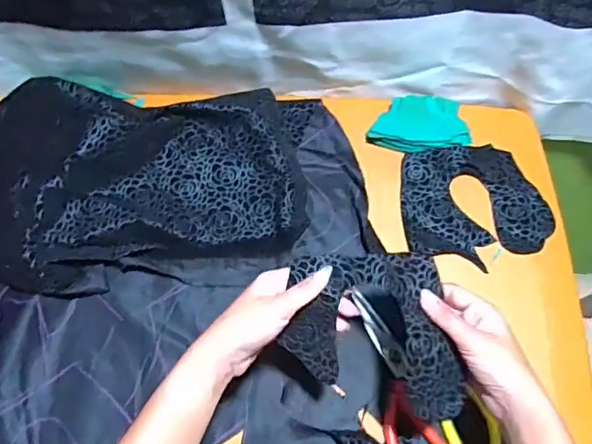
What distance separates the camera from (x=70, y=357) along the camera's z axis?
532 millimetres

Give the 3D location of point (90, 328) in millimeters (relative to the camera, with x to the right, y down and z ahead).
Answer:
(-217, 112, 543)

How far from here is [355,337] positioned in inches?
21.13

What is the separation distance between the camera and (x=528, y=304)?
1.873 feet

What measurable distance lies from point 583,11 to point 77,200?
21.48 inches

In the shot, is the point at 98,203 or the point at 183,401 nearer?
the point at 183,401

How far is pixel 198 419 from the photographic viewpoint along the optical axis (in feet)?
1.24

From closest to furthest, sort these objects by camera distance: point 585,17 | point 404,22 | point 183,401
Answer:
point 183,401, point 585,17, point 404,22

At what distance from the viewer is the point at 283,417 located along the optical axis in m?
0.50

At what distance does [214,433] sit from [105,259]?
21.4 cm

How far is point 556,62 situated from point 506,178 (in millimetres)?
137

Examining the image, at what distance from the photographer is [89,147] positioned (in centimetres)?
54.5

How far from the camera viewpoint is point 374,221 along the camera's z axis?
0.59 m

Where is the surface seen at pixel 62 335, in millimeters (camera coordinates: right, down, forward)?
(-244, 118, 539)

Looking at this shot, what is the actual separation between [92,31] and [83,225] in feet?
0.72

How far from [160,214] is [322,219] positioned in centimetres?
18.2

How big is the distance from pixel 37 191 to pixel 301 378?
0.33 metres

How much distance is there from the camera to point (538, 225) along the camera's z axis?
59.1 centimetres

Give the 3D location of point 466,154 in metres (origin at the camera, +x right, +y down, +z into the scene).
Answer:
(0.203, -0.081, 0.613)

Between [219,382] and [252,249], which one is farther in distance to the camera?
[252,249]

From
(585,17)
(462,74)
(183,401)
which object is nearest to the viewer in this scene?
(183,401)

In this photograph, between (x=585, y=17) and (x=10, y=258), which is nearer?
(x=585, y=17)

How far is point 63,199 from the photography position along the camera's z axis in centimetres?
54.5
